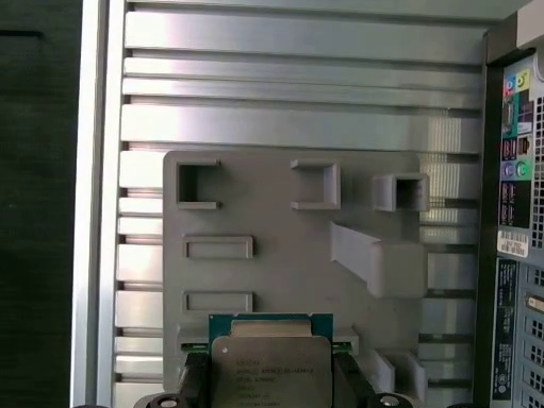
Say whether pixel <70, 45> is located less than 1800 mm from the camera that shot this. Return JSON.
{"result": true}
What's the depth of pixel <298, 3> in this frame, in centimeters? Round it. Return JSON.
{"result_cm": 36}
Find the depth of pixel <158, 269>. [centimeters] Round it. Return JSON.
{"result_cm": 36}
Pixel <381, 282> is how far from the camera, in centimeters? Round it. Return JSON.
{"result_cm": 22}
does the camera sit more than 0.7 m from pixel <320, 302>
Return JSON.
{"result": false}
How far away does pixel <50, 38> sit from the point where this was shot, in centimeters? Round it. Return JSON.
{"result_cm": 114}
